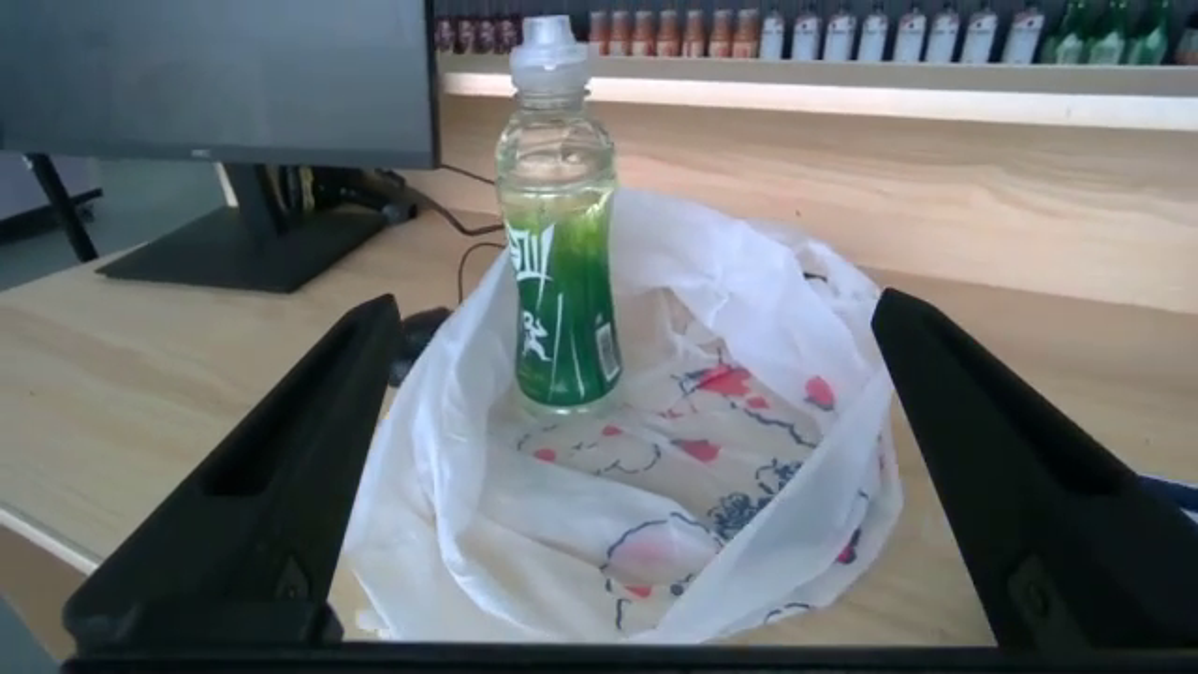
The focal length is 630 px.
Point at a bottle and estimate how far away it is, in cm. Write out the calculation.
Location: (560, 244)
Edge pixels: (504, 220), (610, 210)
Apparent span = sqrt((610 - 504)**2 + (220 - 210)**2) = 106 px
True span ~ 5.8 cm
Depth = focal length * true span / apparent span = 630 * 5.8 / 106 = 34.5 cm
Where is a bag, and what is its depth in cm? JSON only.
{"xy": [749, 487], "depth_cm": 34.9}
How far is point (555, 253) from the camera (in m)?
0.337
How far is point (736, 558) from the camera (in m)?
0.270
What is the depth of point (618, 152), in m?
0.630
